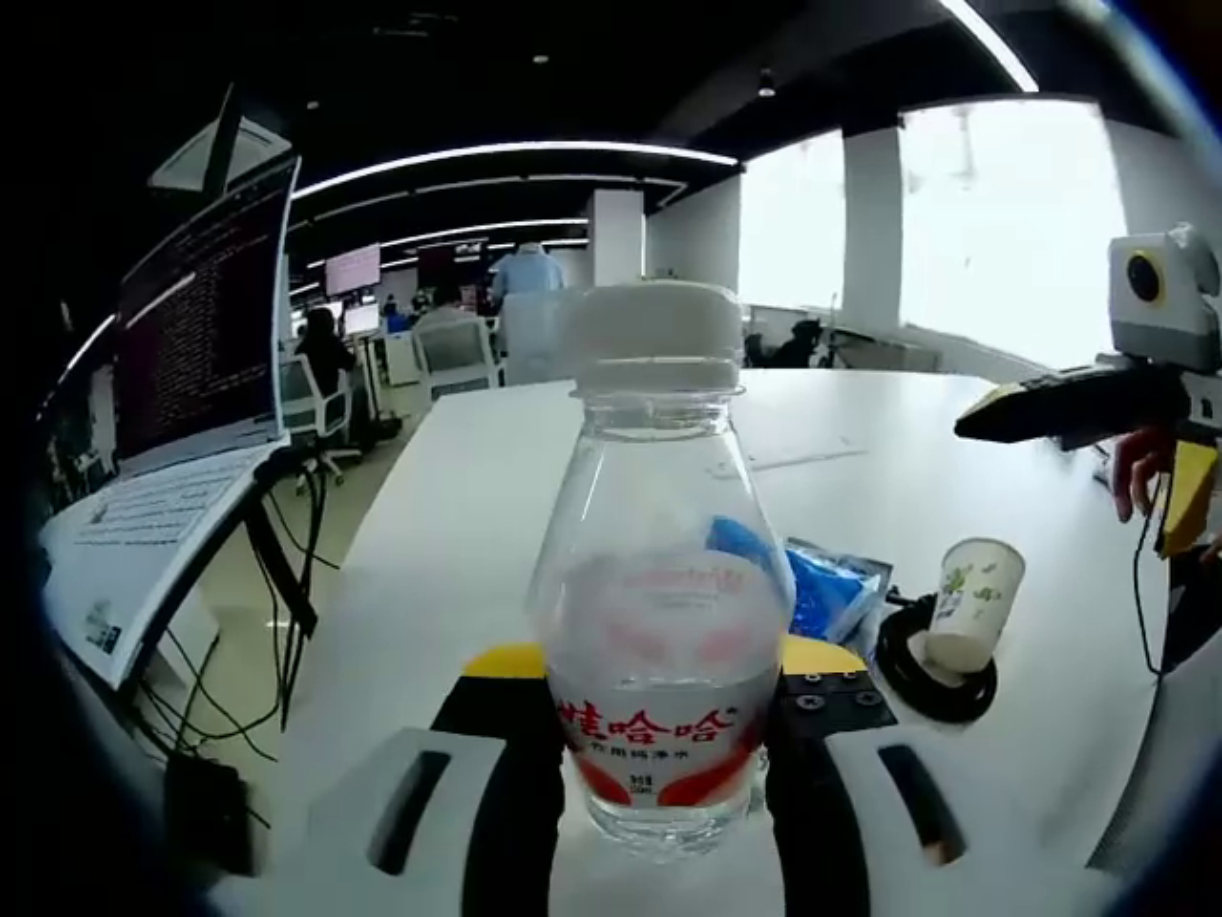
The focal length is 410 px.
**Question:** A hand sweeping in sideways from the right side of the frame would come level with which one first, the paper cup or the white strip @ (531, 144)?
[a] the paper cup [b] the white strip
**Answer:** [a] the paper cup

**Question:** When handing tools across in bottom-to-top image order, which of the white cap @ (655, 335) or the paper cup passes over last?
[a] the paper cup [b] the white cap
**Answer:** [b] the white cap

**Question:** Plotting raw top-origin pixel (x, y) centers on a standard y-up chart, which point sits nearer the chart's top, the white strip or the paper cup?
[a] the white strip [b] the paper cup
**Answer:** [b] the paper cup

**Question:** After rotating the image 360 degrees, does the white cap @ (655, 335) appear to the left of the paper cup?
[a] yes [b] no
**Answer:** [a] yes

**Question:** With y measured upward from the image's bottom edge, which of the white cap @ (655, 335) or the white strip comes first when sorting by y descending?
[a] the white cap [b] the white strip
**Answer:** [b] the white strip

